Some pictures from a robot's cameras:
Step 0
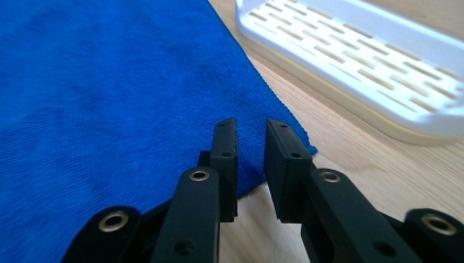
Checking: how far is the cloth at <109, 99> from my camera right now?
Estimated at 159 millimeters.
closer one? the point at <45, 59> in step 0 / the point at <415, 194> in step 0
Pretty sure it's the point at <415, 194> in step 0.
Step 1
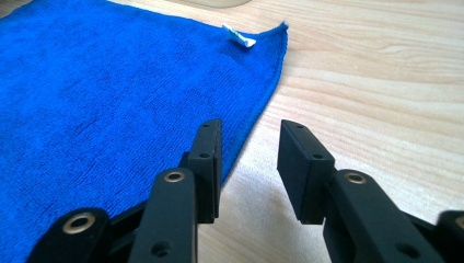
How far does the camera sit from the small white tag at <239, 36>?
Roughly 185 millimeters from the viewpoint.
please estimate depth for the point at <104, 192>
Estimated at 128 millimeters.
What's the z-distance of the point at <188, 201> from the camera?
It's 61 millimeters away.
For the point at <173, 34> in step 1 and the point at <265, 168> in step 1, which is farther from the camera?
The more distant is the point at <173, 34> in step 1.
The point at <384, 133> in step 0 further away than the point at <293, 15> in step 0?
No
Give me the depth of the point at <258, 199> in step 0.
Roughly 123 millimeters.
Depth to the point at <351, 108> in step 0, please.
It's 142 millimeters away.
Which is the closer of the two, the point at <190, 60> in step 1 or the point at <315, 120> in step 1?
It's the point at <315, 120> in step 1.
